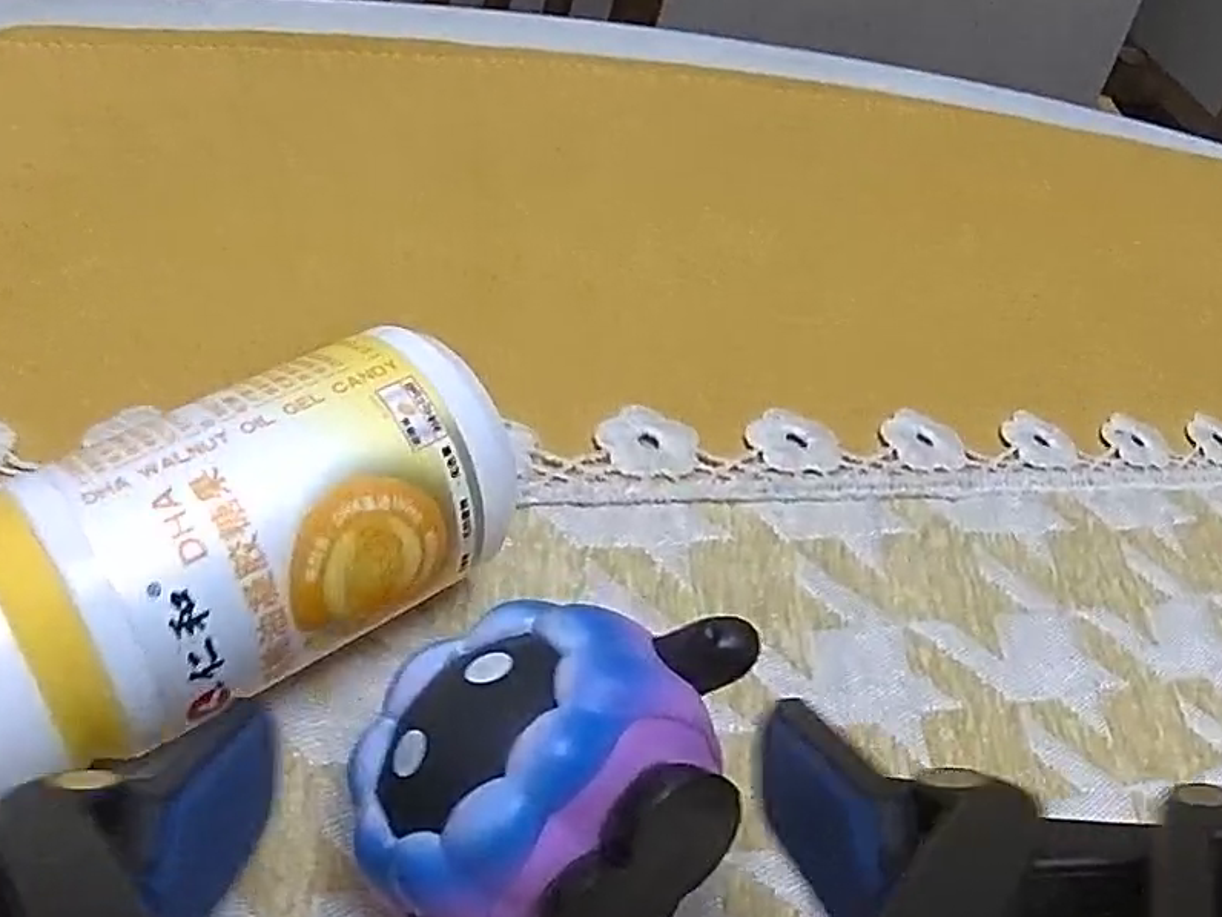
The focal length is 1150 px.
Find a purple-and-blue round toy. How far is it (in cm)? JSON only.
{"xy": [542, 799], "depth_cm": 13.2}
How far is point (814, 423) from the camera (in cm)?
25.8
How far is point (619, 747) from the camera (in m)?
0.135
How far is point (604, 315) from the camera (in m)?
0.270
